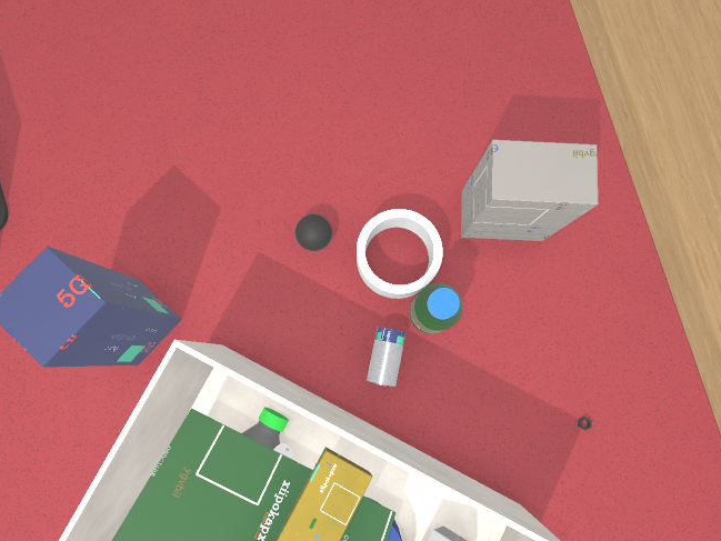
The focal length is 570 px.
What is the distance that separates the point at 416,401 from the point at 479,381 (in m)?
0.08

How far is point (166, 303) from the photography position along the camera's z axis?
2.179ft

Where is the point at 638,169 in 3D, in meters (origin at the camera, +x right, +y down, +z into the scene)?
(0.717, -0.261, 1.455)

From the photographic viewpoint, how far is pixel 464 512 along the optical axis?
2.051ft

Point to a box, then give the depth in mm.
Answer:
(81, 313), 463 mm

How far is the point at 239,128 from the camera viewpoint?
2.289 ft

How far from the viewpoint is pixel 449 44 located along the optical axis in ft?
2.35

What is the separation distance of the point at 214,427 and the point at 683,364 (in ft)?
1.73

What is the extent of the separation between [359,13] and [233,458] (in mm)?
548

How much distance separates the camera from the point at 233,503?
1.641 feet

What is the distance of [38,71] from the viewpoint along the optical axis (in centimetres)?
70.9

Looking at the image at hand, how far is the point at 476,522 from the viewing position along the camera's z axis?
2.045 ft

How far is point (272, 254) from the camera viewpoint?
2.209 feet

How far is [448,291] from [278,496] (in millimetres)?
246

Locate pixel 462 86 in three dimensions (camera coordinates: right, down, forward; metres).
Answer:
(0.127, -0.230, 0.707)

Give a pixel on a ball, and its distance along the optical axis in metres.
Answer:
[313, 232], 0.634 metres

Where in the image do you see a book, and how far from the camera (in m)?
[227, 524], 0.491 m

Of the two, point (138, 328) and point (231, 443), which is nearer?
point (231, 443)
